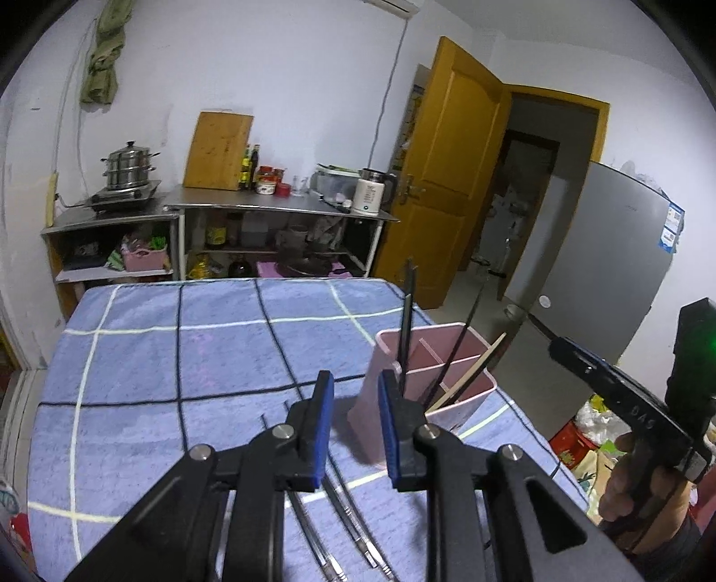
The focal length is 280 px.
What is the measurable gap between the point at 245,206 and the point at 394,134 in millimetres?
1191

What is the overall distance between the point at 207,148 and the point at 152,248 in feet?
2.046

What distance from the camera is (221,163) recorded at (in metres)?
1.200

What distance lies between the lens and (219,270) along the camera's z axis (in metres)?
1.486

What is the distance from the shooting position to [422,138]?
1.322 metres

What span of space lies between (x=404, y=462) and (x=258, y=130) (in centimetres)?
165.5

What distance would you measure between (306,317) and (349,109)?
4.956ft

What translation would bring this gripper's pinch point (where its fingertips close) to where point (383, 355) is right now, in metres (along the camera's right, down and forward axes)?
(0.029, 0.013, 0.138)

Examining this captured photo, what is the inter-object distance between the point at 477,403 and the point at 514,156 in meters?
3.665

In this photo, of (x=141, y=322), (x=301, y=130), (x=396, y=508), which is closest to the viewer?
(x=396, y=508)

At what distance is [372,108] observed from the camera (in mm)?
1428

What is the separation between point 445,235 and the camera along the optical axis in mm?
1846

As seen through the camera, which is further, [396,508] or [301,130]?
[301,130]

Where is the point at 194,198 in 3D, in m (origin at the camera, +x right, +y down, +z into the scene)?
(-0.712, -0.485, 1.013)

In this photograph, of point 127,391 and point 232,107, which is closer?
point 127,391

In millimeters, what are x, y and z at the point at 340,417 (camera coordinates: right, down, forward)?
(-18, 145, 343)

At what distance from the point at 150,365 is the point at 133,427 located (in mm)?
108

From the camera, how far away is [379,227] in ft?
4.748

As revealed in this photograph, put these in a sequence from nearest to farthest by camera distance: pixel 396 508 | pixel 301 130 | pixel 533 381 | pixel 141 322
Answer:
pixel 396 508 → pixel 141 322 → pixel 533 381 → pixel 301 130

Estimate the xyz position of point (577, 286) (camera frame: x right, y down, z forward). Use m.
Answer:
(0.910, -0.086, 0.851)

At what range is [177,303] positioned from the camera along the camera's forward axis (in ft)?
1.448

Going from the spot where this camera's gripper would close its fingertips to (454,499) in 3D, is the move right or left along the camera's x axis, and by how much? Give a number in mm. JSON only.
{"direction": "right", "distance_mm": 24}

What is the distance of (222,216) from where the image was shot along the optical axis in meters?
1.314

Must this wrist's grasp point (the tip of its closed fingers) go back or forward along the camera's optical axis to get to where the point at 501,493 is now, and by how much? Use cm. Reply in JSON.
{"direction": "back", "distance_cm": 7.7}

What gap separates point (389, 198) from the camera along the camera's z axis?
1385 millimetres

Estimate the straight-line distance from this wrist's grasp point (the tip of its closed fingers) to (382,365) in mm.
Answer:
146

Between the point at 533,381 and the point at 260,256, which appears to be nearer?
the point at 533,381
